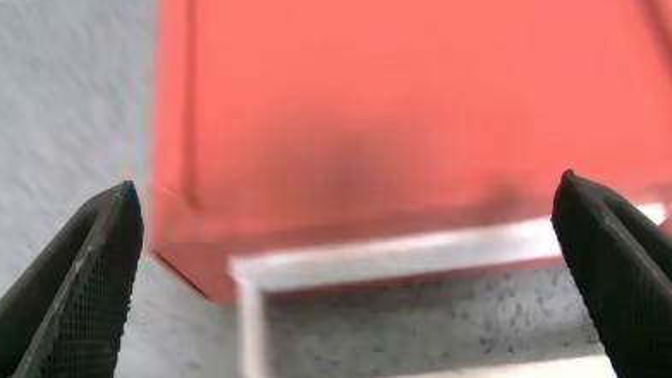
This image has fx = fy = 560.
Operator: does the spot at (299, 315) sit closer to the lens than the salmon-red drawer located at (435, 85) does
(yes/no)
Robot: no
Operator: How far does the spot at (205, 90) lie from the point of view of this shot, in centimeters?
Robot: 21.5 centimeters
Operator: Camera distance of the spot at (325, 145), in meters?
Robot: 0.197 meters
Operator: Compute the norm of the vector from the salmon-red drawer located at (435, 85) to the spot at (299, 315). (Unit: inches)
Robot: 4.5 inches
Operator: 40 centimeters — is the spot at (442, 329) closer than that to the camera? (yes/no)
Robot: yes
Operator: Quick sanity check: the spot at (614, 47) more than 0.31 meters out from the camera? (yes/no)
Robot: no
